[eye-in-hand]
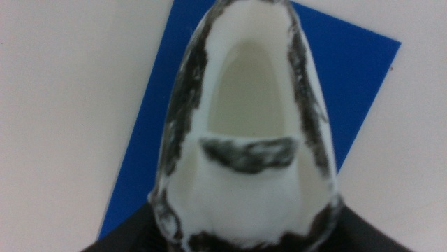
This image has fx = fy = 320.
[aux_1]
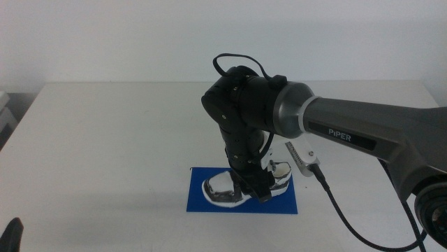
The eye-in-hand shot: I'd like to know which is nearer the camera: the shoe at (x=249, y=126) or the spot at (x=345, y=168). The shoe at (x=249, y=126).
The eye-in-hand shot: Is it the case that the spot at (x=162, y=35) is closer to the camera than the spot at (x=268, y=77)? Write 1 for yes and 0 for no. 0
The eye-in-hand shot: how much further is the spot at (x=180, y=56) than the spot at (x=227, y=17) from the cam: 2.4 cm.
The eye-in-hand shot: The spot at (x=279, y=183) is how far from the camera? 9.2 cm.
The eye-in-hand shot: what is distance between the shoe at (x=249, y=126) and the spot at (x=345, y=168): 6.6 cm.
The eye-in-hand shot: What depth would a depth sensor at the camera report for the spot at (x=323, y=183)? 16.4 cm.
